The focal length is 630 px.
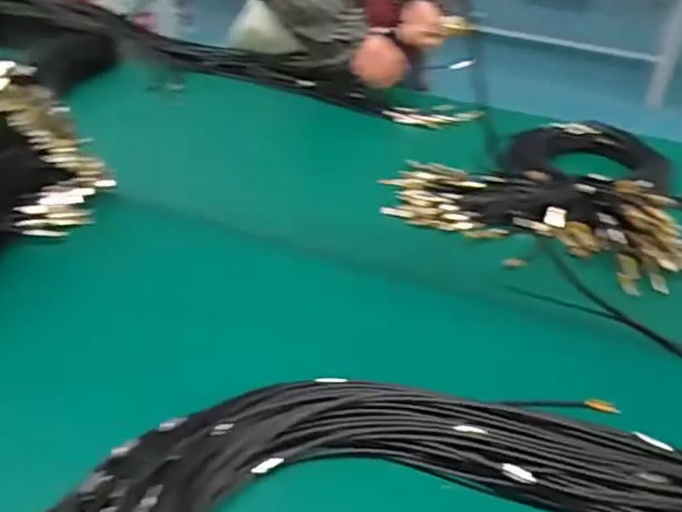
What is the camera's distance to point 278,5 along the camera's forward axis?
3.605ft

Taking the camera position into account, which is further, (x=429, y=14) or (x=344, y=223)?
(x=429, y=14)

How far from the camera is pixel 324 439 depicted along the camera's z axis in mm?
479

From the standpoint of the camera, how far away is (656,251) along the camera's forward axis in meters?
0.709

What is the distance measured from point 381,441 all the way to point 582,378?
11.75 inches

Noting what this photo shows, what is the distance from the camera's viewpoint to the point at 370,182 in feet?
2.803

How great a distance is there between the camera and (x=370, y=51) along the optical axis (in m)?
1.091

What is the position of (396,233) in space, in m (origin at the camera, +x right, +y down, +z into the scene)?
(0.068, -0.028, 0.768)

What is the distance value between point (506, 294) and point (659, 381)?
182 mm

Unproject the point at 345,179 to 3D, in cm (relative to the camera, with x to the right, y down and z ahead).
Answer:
(0.7, -10.0, 83.0)

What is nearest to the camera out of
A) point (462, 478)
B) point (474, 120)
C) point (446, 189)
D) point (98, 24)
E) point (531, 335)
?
point (462, 478)

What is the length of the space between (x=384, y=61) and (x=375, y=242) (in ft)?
1.549

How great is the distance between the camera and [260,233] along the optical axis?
0.726 m

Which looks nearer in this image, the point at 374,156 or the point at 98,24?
the point at 374,156

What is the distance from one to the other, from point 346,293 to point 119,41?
0.851m

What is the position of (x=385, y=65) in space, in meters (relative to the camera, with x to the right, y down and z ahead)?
(0.078, -0.334, 1.106)

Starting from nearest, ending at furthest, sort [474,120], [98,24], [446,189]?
1. [446,189]
2. [474,120]
3. [98,24]

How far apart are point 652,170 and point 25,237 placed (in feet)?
2.803

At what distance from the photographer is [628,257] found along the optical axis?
70.9 cm

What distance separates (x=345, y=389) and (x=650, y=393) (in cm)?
33.5

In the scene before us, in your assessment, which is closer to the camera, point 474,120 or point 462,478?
point 462,478

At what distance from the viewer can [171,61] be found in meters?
1.271

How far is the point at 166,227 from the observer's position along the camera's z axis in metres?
0.718
